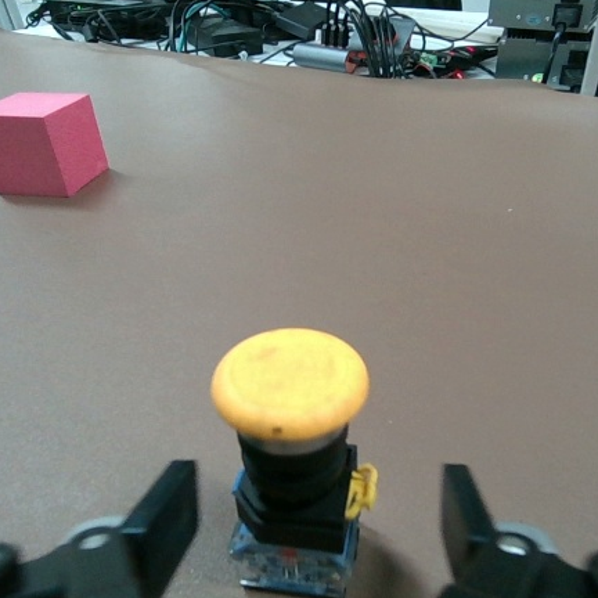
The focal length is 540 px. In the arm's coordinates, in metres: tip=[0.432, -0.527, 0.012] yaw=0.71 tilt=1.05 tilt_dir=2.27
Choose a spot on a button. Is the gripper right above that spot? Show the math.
Button: pixel (291, 453)
Going straight down, the gripper lands at: (319, 503)
Offset right in the picture ≈ -0.004 m
Offset up in the picture ≈ -0.019 m, ignoring height (the point only appears above the landing spot because of the viewpoint)
Picture right, in the arm's axes = (cos(yaw), sin(yaw)) = (cos(0.71), sin(0.71)) = (0.758, 0.652)
Picture up, in the arm's axes = (-sin(yaw), cos(yaw)) = (-0.652, 0.758)
Move = offset right · picture right + offset up · picture up = -0.004 · (0.758, 0.652) + (-0.019) · (-0.652, 0.758) = (0.009, -0.017) m
New position = tip + move = (0.432, -0.527) + (0.009, -0.017) = (0.441, -0.544) m
Length of the move = √(0.009² + (-0.017)²) = 0.019 m
Lined up (within 0.02 m)? 0.019 < 0.02, so yes
